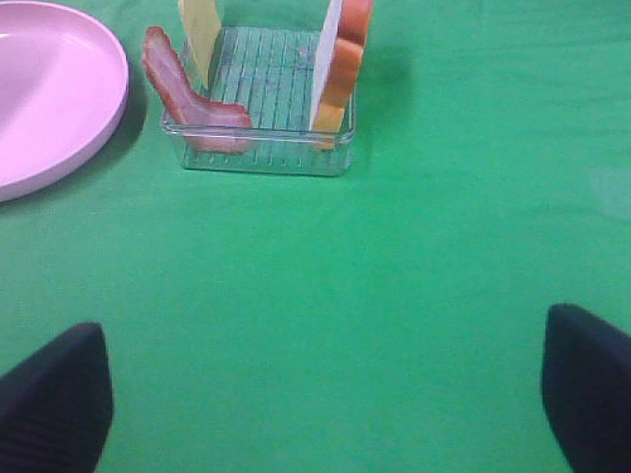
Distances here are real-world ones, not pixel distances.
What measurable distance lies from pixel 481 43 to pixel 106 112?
1.071 ft

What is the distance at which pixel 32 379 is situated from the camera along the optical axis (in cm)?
9.5

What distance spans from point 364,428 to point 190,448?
0.094 m

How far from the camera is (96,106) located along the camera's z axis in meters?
0.485

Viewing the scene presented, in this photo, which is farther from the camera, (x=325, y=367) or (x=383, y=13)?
(x=383, y=13)

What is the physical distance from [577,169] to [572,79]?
10.3cm

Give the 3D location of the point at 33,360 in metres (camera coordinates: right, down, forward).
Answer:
(-0.044, 0.019, 0.101)

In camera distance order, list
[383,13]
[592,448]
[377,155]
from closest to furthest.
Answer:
[592,448] → [377,155] → [383,13]

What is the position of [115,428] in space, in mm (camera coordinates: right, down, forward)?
(-108, 103, 352)

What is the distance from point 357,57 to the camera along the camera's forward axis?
383 millimetres

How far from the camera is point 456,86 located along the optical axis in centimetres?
52.0

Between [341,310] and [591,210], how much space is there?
0.645 ft

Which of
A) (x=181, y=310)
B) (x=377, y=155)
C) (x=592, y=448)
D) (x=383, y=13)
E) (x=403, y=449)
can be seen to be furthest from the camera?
(x=383, y=13)

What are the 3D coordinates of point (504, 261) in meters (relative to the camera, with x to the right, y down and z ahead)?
(0.125, 0.016, 0.420)

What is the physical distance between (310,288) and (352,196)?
8.1 cm

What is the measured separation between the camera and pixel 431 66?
53.3 centimetres

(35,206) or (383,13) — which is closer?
(35,206)

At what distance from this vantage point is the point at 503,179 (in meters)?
0.462

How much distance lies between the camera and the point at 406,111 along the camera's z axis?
0.501m

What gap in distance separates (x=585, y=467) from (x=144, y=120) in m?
0.435

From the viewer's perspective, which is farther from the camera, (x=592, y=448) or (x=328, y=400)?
(x=328, y=400)

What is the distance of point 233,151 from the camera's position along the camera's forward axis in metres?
0.448

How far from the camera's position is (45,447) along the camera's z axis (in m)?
0.096
